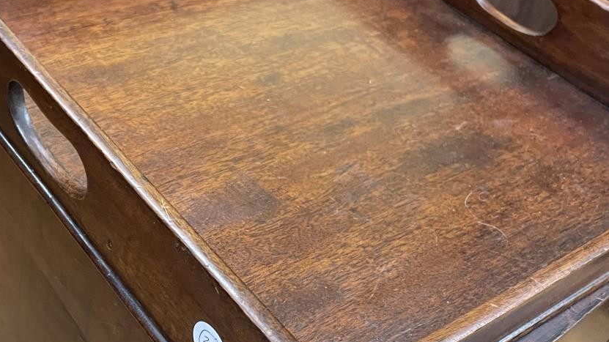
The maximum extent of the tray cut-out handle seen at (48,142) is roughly 8.3 cm.
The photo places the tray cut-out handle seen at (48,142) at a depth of 75.8 cm.
